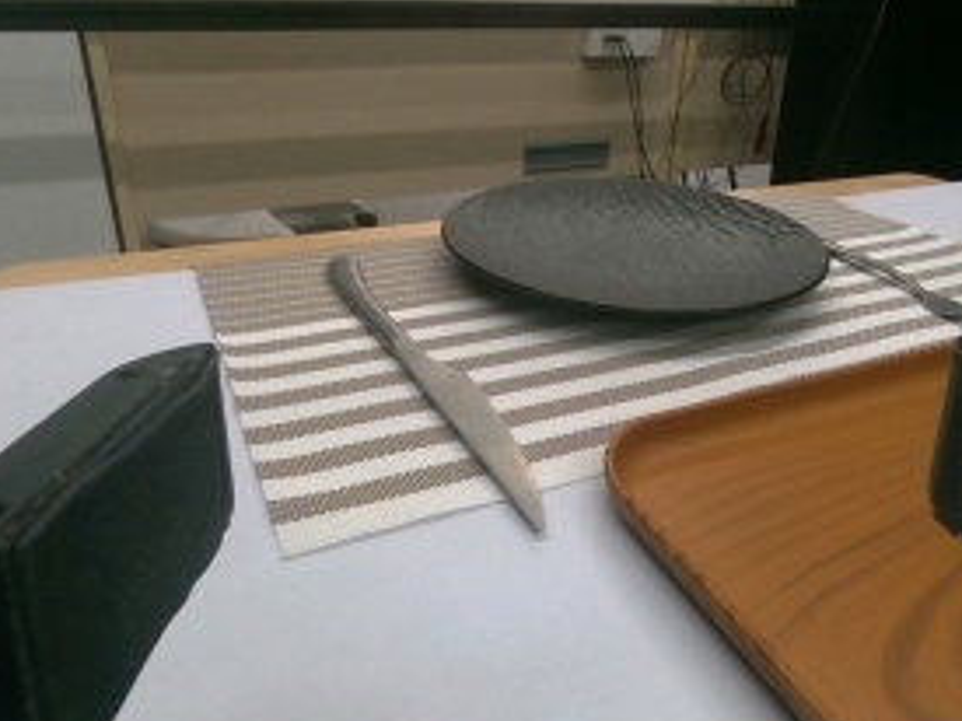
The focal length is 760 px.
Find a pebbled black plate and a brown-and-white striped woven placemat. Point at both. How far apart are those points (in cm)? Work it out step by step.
Pebbled black plate: at (617, 246), depth ≈ 43.6 cm
Brown-and-white striped woven placemat: at (362, 463), depth ≈ 25.9 cm
Offset in the image plane ≈ 14.6 cm
Depth offset = 43.6 - 25.9 = 17.7 cm
Total distance = √(offset in the image plane² + depth offset²) = √(14.6² + 17.7²) = 22.9 cm
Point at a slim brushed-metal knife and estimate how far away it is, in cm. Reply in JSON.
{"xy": [446, 386], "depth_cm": 29.9}
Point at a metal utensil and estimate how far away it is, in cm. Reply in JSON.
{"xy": [946, 306], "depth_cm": 39.7}
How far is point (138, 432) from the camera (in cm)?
7.2
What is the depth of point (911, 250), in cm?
47.7
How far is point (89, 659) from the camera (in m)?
0.064
